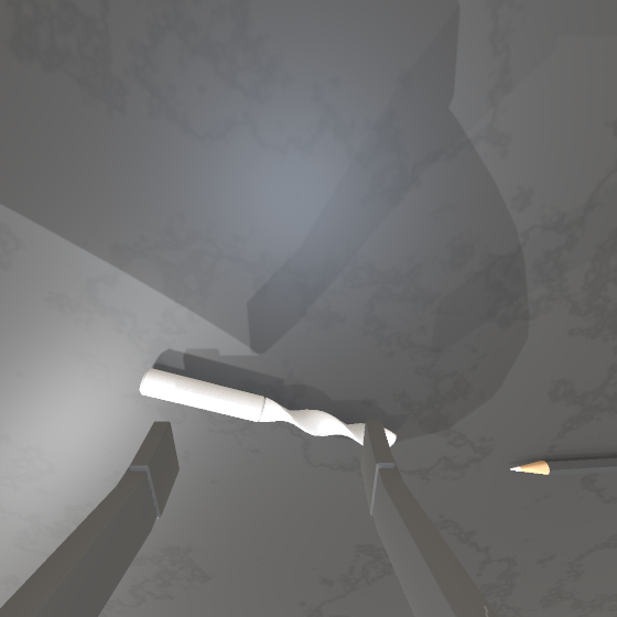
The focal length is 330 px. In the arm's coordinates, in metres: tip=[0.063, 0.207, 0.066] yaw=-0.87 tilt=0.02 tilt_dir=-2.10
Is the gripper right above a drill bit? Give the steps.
Drill bit: at (245, 406)
Where the gripper would land: (275, 387)
Gap right in the picture ≈ -0.012 m
Gap up in the picture ≈ -0.002 m
Picture right, in the arm's axes = (cos(yaw), sin(yaw)) = (cos(-0.87), sin(-0.87)) = (0.645, -0.764)
Picture up, in the arm's axes = (-sin(yaw), cos(yaw)) = (0.764, 0.645)
Move = gap right × picture right + gap up × picture up = -0.012 × (0.645, -0.764) + (-0.002) × (0.764, 0.645) = (-0.009, 0.008) m
Target = tip + move = (0.063, 0.207) + (-0.009, 0.008) = (0.054, 0.215) m
Distance to move = √((-0.009)² + 0.008²) = 0.012 m
Lined up (within 0.02 m)? 0.012 < 0.02, so yes
